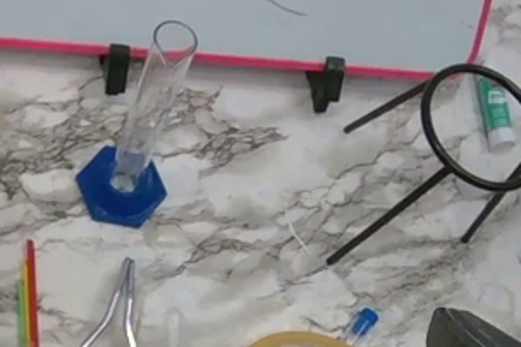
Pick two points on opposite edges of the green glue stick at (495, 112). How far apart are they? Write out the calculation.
Real size ≈ 5.7 cm
Edges: (491, 81), (501, 149)
Size in pixels = √((501 − 491)² + (149 − 81)²) = 69 px
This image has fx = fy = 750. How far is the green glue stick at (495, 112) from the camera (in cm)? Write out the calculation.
Distance from the camera = focal length × real size / size in pixels = 750 × 5.7 / 69 = 62.0 cm
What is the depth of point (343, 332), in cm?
49.2
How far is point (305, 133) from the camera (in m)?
0.539
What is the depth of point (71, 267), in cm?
45.1
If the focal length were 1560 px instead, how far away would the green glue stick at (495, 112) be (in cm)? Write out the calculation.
Distance from the camera = focal length × real size / size in pixels = 1560 × 5.7 / 69 = 128.9 cm
